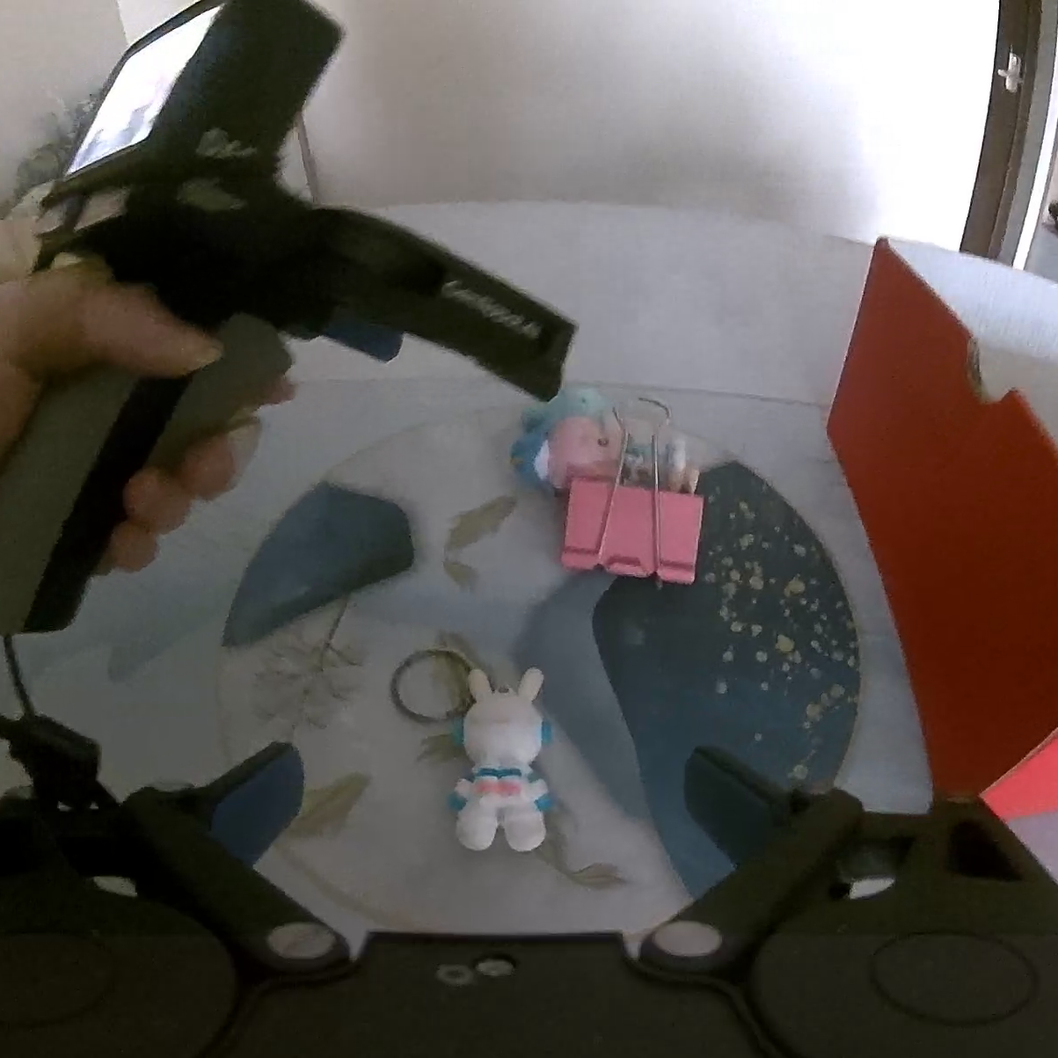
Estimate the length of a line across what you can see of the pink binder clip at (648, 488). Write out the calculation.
Actual size ~ 4.7 cm
Endpoints: (572, 479), (697, 495)
Apparent size = sqrt((697 - 572)**2 + (495 - 479)**2) = 126 px
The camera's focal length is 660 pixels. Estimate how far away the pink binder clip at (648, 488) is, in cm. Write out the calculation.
Depth = focal length * actual size / apparent size = 660 * 4.7 / 126 = 24.6 cm
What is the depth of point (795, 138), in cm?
84.6
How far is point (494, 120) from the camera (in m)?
0.926
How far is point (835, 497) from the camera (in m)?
0.263
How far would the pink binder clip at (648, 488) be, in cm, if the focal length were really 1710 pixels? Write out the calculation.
Depth = focal length * actual size / apparent size = 1710 * 4.7 / 126 = 63.8 cm
